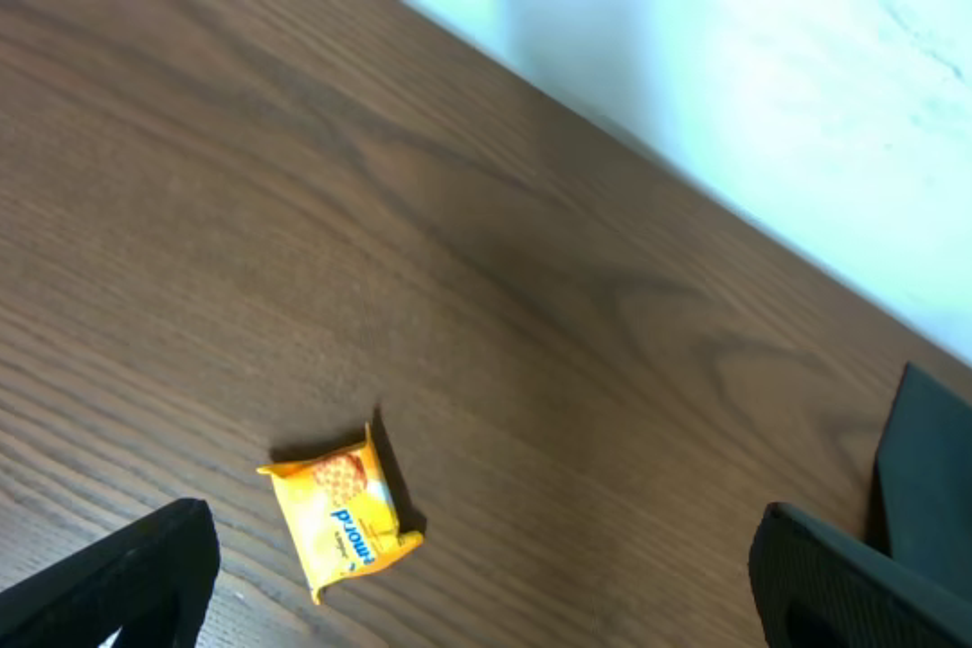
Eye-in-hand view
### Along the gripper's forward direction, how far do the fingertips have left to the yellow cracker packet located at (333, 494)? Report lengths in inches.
about 6 inches

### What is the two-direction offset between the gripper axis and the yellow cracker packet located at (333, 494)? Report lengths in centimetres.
7 centimetres to the left, then 13 centimetres down

